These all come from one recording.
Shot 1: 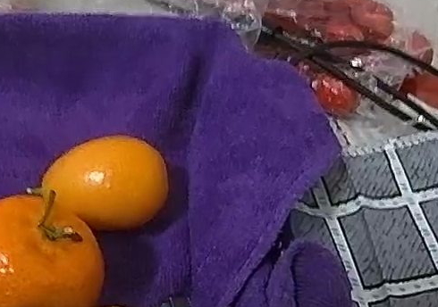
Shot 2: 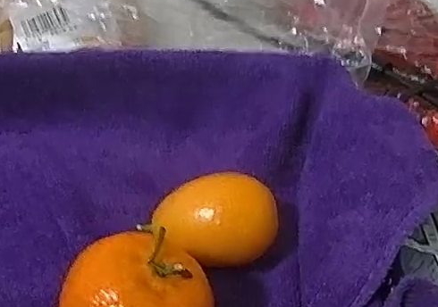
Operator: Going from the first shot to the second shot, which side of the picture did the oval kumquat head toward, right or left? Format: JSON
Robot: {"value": "right"}
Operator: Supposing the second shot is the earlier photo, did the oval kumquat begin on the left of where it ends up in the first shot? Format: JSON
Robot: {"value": "no"}
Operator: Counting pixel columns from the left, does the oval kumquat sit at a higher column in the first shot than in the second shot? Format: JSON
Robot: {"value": "no"}
